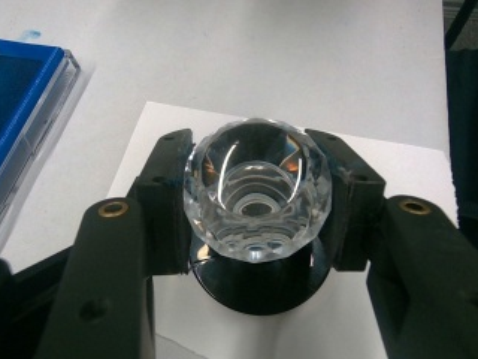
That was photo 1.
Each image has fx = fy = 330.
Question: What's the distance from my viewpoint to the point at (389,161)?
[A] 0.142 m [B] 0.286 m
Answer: A

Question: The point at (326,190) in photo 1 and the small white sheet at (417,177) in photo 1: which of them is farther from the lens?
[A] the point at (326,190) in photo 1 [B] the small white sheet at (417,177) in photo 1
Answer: B

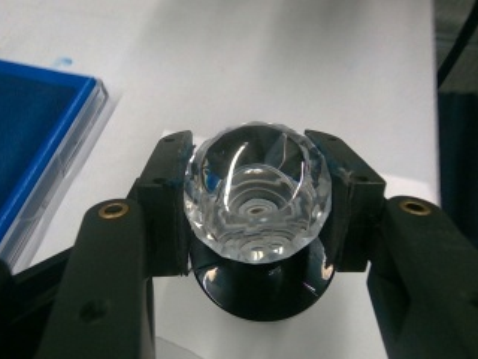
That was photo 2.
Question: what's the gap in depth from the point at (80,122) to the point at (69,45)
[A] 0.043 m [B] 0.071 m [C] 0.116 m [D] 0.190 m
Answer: A

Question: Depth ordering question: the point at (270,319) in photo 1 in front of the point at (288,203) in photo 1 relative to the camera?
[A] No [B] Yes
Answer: A

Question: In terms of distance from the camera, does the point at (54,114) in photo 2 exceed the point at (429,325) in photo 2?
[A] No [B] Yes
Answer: B

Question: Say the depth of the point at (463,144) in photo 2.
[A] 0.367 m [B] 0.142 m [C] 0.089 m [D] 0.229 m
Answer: D

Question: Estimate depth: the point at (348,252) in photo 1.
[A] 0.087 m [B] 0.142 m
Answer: A

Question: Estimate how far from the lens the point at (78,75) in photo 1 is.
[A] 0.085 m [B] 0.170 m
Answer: B

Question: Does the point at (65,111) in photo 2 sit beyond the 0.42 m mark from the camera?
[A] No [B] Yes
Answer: A

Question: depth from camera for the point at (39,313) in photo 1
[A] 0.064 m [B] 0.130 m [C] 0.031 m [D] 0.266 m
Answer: A

